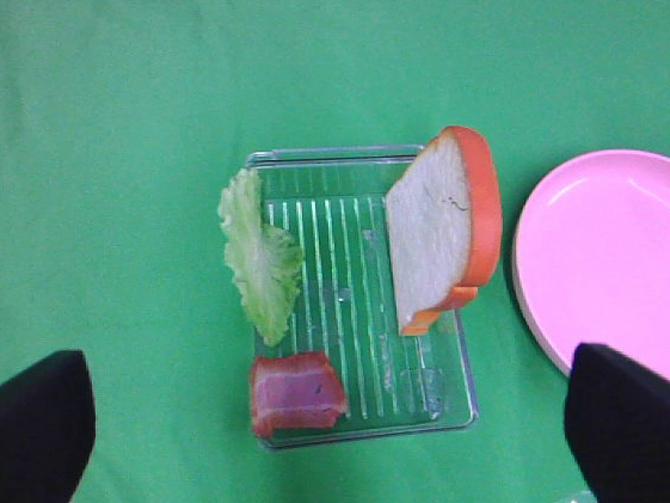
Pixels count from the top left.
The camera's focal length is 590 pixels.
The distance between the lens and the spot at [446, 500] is 390 millimeters.
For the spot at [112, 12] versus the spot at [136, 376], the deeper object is the spot at [112, 12].
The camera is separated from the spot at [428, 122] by 491 millimeters.
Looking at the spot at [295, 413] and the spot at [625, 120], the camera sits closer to the spot at [295, 413].
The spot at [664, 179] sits 476 millimeters from the camera.
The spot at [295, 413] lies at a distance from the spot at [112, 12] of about 360 millimeters.
